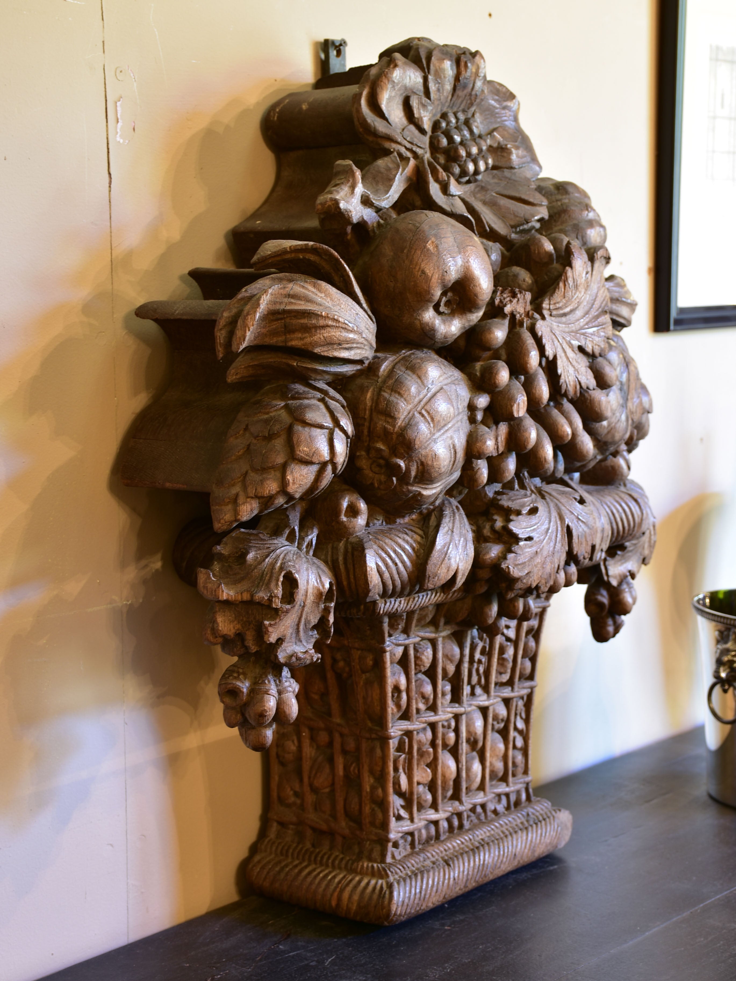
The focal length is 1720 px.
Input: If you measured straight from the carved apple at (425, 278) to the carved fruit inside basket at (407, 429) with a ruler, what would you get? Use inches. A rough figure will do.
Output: 5 inches
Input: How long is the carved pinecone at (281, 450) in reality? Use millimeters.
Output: 143 millimeters
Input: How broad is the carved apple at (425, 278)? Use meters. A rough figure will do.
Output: 0.11 meters
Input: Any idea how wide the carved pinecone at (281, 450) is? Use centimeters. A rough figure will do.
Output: 9 centimeters
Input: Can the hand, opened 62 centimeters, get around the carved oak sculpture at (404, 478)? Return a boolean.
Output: true
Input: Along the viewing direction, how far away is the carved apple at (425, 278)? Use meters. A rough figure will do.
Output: 1.43 meters
